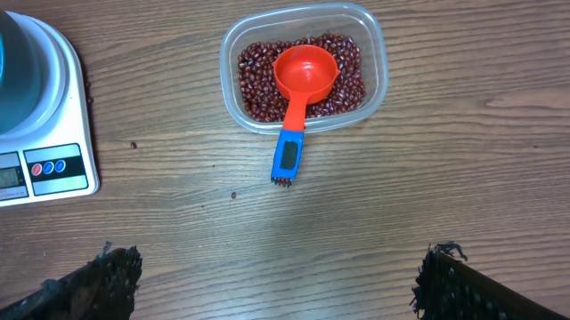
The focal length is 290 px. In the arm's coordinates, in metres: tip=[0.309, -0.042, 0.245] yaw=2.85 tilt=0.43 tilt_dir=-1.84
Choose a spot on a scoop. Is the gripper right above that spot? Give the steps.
Scoop: pixel (305, 70)
Spot straight below the gripper: (285, 187)
Offset right in the picture ≈ 0.021 m
Offset up in the picture ≈ 0.132 m
Picture right, in the arm's axes = (cos(yaw), sin(yaw)) = (cos(2.85), sin(2.85)) = (-0.958, 0.287)
Picture up, in the arm's axes = (-sin(yaw), cos(yaw)) = (-0.287, -0.958)
Move = offset right × picture right + offset up × picture up = 0.021 × (-0.958, 0.287) + 0.132 × (-0.287, -0.958) = (-0.058, -0.120) m
New position = tip + move = (0.309, -0.042) + (-0.058, -0.120) = (0.251, -0.162) m
Length of the move = √((-0.058)² + (-0.120)²) = 0.133 m
Lined up (within 0.02 m)? 0.133 ≥ 0.02, so no
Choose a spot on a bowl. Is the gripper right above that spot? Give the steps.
Bowl: pixel (288, 23)
Spot straight below the gripper: (285, 187)
Offset right in the picture ≈ 0.002 m
Offset up in the picture ≈ 0.171 m
Picture right, in the arm's axes = (cos(yaw), sin(yaw)) = (cos(2.85), sin(2.85)) = (-0.958, 0.287)
Picture up, in the arm's axes = (-sin(yaw), cos(yaw)) = (-0.287, -0.958)
Move = offset right × picture right + offset up × picture up = 0.002 × (-0.958, 0.287) + 0.171 × (-0.287, -0.958) = (-0.051, -0.163) m
New position = tip + move = (0.309, -0.042) + (-0.051, -0.163) = (0.258, -0.205) m
Length of the move = √((-0.051)² + (-0.163)²) = 0.171 m
Lined up (within 0.02 m)? 0.171 ≥ 0.02, so no
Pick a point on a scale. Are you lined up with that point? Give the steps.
Scale: pixel (48, 172)
Spot straight below the gripper: (285, 187)
Offset right in the picture ≈ -0.281 m
Offset up in the picture ≈ 0.017 m
Picture right, in the arm's axes = (cos(yaw), sin(yaw)) = (cos(2.85), sin(2.85)) = (-0.958, 0.287)
Picture up, in the arm's axes = (-sin(yaw), cos(yaw)) = (-0.287, -0.958)
Move = offset right × picture right + offset up × picture up = -0.281 × (-0.958, 0.287) + 0.017 × (-0.287, -0.958) = (0.264, -0.097) m
New position = tip + move = (0.309, -0.042) + (0.264, -0.097) = (0.573, -0.139) m
Length of the move = √(0.264² + (-0.097)²) = 0.281 m
Lined up (within 0.02 m)? 0.281 ≥ 0.02, so no
